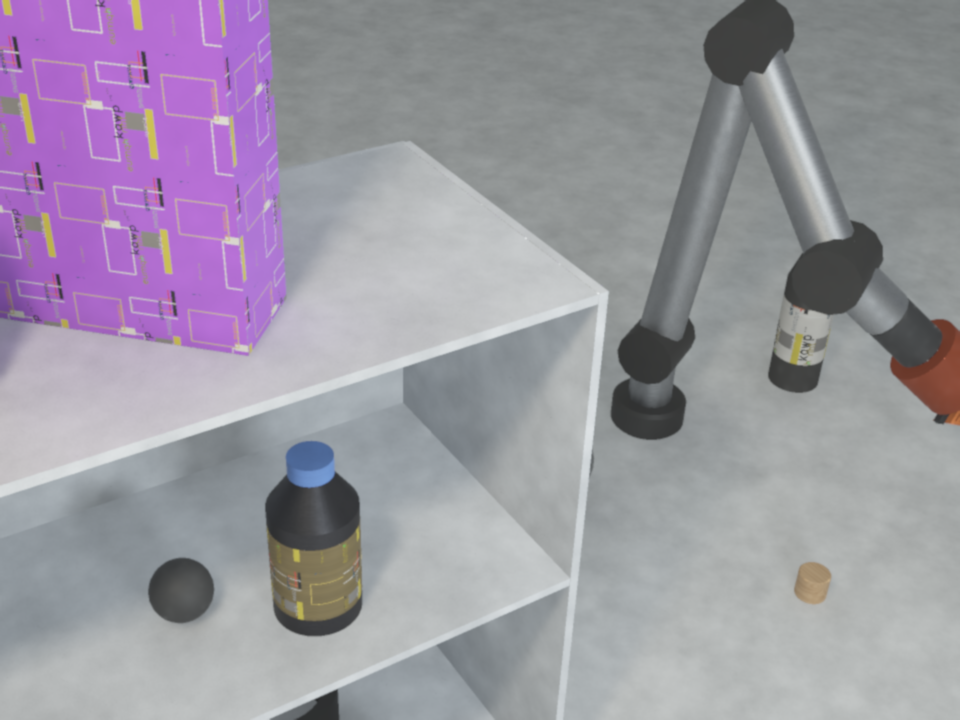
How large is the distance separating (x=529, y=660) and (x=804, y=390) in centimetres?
65.0

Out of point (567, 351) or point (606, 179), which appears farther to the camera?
point (606, 179)

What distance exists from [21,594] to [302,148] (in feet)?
4.094

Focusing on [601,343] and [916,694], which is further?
[916,694]

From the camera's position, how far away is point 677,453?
4.575 feet

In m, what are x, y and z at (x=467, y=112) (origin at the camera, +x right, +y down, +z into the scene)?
(-0.021, -0.420, 2.139)

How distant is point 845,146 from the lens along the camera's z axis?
207.7 cm

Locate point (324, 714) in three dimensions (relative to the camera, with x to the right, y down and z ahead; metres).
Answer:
(-0.125, 0.285, 1.015)

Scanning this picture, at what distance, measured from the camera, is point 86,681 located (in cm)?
79.7

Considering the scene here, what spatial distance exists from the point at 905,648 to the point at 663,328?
1.312ft

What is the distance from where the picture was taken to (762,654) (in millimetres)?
1156

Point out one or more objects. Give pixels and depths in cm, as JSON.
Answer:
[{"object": "cylinder", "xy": [812, 583], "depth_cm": 119.5}]

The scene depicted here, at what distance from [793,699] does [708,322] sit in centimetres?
61.4

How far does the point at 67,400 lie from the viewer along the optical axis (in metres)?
0.651

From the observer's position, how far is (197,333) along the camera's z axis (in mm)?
687

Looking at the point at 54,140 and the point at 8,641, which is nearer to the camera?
the point at 54,140

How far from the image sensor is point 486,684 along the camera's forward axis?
1.069 metres

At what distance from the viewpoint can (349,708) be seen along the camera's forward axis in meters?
1.080
